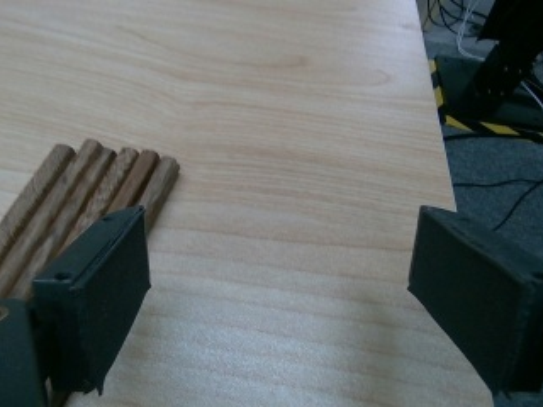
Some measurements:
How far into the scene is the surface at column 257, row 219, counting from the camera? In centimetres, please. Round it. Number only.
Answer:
13
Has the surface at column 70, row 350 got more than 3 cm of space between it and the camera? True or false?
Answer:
True.
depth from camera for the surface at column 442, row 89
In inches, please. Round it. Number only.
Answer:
46
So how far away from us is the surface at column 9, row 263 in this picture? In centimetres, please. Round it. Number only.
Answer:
10
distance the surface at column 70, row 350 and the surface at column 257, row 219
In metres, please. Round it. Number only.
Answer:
0.08
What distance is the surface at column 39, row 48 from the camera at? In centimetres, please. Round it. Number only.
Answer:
17
